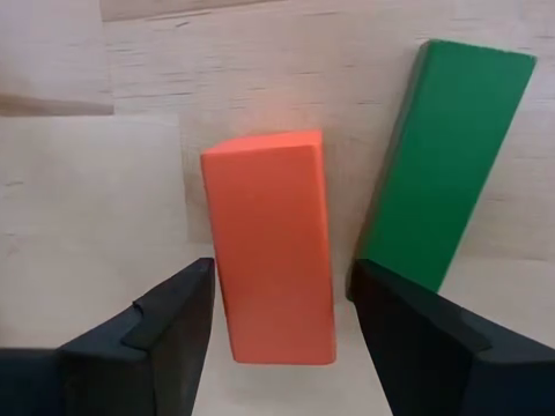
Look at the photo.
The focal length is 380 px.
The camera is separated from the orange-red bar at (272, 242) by 0.09 m.
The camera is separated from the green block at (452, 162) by 0.10 m.
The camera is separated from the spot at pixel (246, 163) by 0.08 m.
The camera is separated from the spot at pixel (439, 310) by 0.08 m.
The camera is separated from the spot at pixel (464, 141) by 0.10 m.
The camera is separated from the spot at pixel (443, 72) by 0.09 m.
